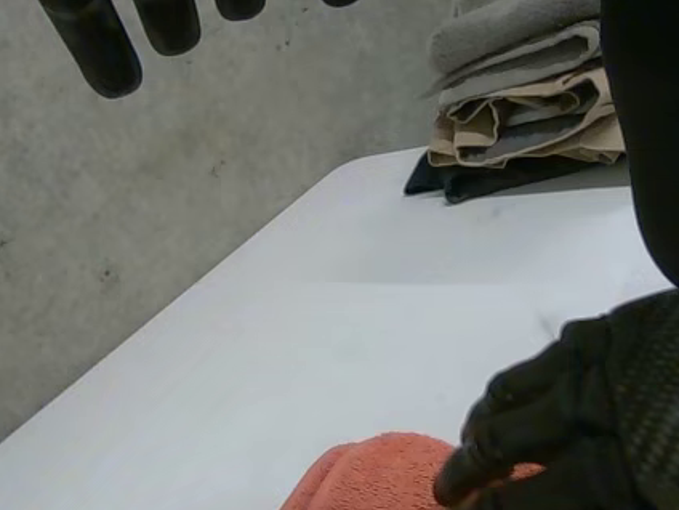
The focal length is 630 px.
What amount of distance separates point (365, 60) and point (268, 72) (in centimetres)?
23.7

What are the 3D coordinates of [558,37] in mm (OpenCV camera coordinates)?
(194, -192, 540)

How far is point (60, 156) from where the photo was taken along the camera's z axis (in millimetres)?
696

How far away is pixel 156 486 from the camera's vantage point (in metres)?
0.463

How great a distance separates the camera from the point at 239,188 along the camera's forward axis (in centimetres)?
87.8

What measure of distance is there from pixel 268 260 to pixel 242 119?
0.232 metres

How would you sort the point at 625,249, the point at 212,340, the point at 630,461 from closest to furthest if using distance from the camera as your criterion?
the point at 630,461, the point at 625,249, the point at 212,340

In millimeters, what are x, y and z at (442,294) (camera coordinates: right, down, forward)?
(86, 32, 526)

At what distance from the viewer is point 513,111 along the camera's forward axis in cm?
60.7

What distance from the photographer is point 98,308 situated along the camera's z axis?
2.388 ft

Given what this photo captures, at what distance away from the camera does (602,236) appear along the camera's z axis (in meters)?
0.503

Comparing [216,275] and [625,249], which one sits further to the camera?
[216,275]

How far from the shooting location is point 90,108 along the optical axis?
72.1 cm

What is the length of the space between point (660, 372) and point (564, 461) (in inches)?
1.51

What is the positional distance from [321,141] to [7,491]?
64.0 cm

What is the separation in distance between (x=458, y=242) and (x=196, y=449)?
29.3cm

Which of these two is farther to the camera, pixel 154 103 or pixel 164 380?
pixel 154 103

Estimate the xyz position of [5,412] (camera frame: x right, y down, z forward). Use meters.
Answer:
(-0.340, 0.160, 0.654)

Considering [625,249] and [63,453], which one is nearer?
[625,249]

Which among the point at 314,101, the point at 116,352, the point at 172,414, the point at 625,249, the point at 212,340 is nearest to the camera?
the point at 625,249

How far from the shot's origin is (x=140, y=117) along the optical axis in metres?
0.767

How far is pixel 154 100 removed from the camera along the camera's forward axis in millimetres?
782

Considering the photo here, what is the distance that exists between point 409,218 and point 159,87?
363 mm
